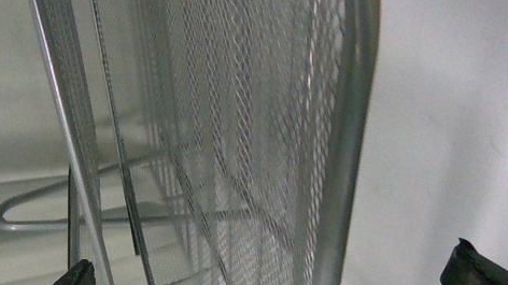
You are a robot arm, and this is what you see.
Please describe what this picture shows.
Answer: A close-up view shows a grey metal mesh panel with a tubular frame and thin metal bars, set against a pale surface, with dark gripper tips at the bottom corners.
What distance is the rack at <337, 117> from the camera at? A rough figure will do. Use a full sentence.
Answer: Looking through the camera, the rack at <337, 117> is about 3 inches away.
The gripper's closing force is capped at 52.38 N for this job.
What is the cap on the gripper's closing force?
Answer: The closing force is capped at 52.38 N.
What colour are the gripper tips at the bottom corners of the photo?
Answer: The gripper tips are black.
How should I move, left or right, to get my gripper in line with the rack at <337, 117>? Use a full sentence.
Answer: The side of the gripper that the rack at <337, 117> is on is the right.
